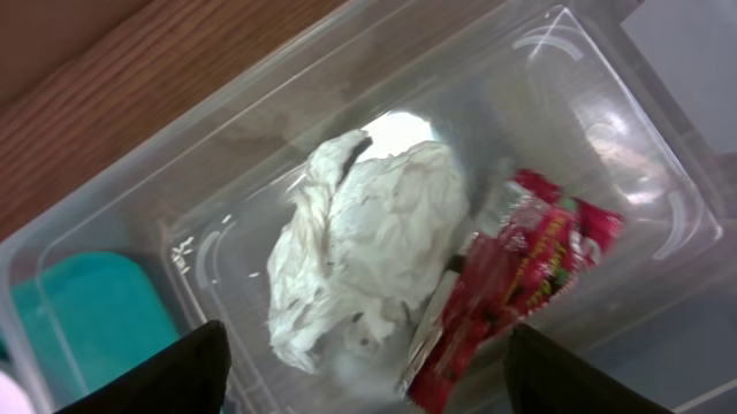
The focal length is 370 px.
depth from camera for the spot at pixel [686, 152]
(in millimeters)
197 mm.
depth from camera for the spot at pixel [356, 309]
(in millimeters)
198 mm.
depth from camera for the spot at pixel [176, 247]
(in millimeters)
242 mm.
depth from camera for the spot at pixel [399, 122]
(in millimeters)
226 mm.
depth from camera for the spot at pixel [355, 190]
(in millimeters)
209 mm.
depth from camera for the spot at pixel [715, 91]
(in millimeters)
168 mm.
